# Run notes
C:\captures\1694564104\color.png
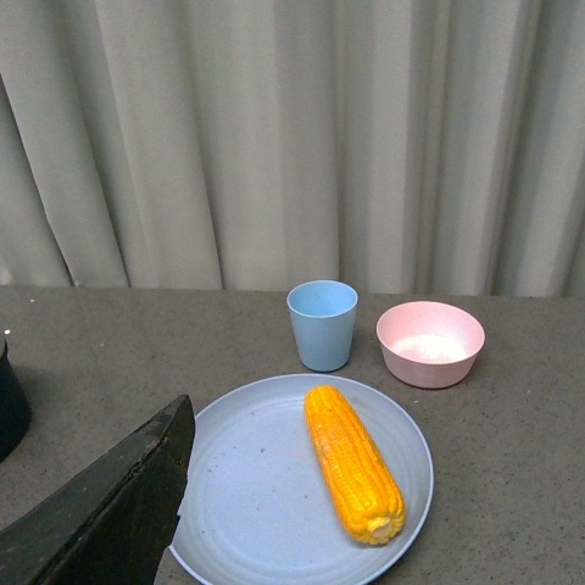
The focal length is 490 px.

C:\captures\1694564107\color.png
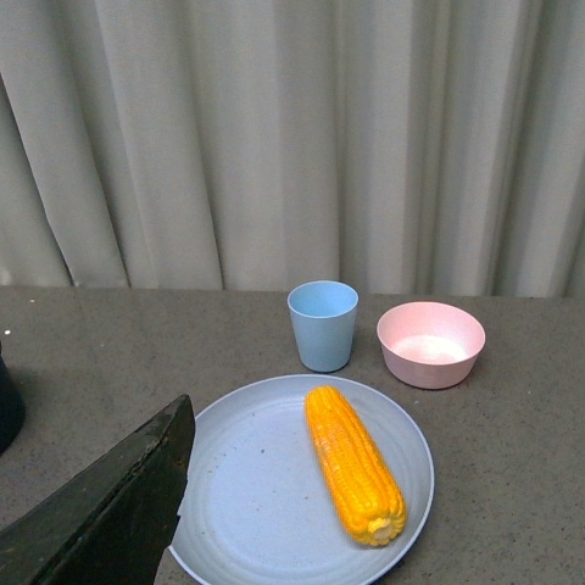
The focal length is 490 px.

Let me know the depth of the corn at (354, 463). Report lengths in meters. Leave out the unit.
0.378
